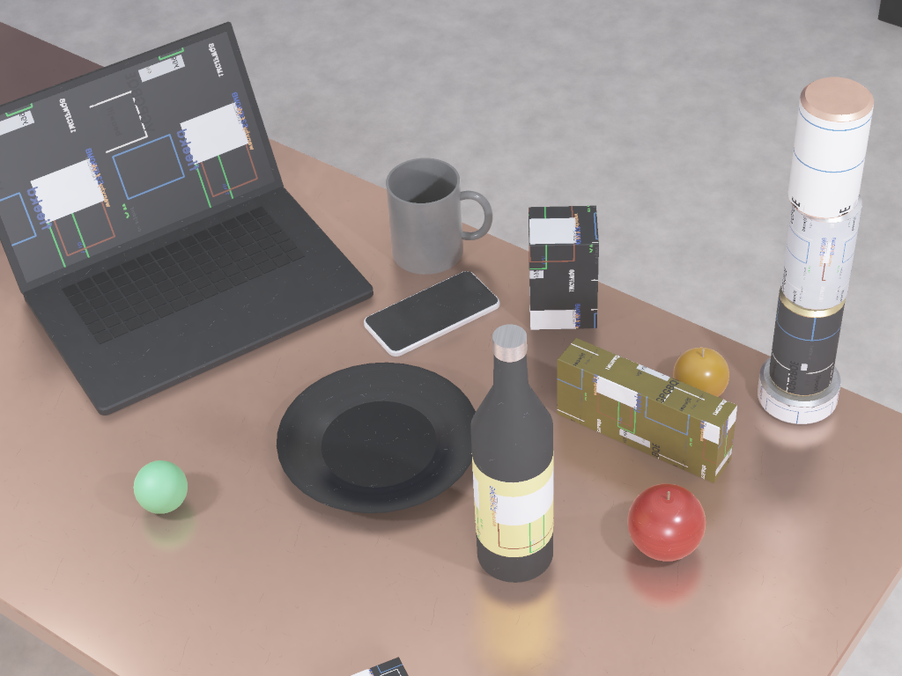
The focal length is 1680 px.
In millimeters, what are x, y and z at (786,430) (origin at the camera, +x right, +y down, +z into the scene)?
(354, 98, 1778)

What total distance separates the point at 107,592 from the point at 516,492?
16.88 inches

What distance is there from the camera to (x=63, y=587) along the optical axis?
1.670 meters

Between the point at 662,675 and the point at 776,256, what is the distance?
173.9 cm

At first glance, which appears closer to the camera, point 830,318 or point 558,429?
point 830,318

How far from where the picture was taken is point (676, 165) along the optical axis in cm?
339.5

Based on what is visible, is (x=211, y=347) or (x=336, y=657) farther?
(x=211, y=347)

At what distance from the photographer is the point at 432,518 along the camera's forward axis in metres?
1.714

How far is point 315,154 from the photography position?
11.392 feet

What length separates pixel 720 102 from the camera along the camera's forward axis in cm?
354.0

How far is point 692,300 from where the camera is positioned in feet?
10.208

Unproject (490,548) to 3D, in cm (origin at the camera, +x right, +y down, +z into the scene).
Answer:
(3.8, 20.4, 162.8)

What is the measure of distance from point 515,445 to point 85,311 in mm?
651

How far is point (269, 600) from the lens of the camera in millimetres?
1648

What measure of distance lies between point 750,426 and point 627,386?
0.521 feet

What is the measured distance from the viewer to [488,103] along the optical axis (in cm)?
357.2

